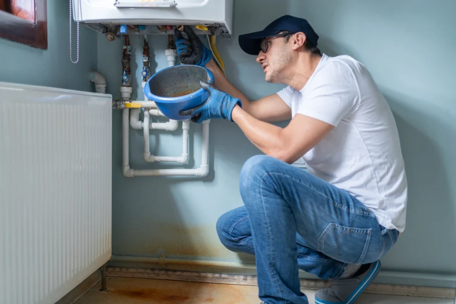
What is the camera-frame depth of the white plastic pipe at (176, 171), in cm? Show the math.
Edges: (122, 150), (208, 149)
Physical size across the line of sight ≈ 36.7 cm
Size in pixels = sqrt((208 - 122)^2 + (150 - 149)^2) = 86 px
Focal length ≈ 390 px
Distance = focal length * physical size / size in pixels = 390 * 36.7 / 86 = 166.4 cm
